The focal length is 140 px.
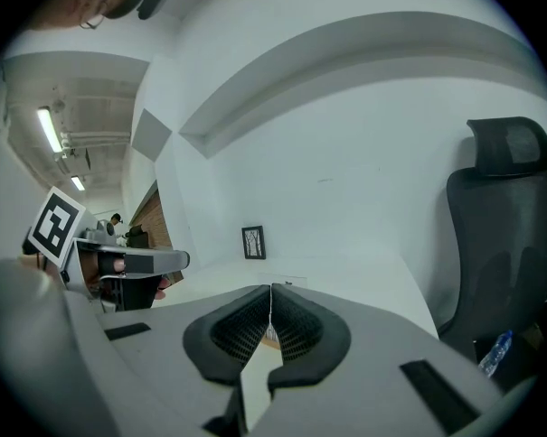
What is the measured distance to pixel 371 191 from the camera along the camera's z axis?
364 millimetres

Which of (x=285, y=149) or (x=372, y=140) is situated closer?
(x=372, y=140)

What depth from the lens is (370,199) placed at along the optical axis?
1.217 feet

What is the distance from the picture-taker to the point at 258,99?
46.8 centimetres

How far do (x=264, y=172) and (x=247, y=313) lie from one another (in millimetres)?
526

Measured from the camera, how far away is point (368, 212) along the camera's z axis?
381 mm

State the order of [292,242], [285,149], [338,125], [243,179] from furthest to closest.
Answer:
[243,179]
[292,242]
[285,149]
[338,125]

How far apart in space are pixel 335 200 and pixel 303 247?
0.714 ft

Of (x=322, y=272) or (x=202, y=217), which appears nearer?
(x=322, y=272)

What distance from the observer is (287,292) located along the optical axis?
8.3cm

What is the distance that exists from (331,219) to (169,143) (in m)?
0.852

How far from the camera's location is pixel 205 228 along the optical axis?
65.5cm

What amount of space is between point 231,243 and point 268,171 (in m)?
0.446

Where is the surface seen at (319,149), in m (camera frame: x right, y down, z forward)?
(0.153, -0.229, 0.414)

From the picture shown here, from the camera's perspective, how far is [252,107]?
0.490 meters

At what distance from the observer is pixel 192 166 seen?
62.0 cm

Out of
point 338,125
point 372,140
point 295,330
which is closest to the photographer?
point 295,330

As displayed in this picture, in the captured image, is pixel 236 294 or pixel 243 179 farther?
pixel 243 179

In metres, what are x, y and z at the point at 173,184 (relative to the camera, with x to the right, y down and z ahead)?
(-0.517, -0.175, 0.602)

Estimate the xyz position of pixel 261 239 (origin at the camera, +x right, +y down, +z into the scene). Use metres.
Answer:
(-0.052, 0.094, 0.598)

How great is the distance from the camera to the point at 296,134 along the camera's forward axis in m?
0.438

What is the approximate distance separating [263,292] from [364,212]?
0.425 m

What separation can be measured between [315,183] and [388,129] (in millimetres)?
289
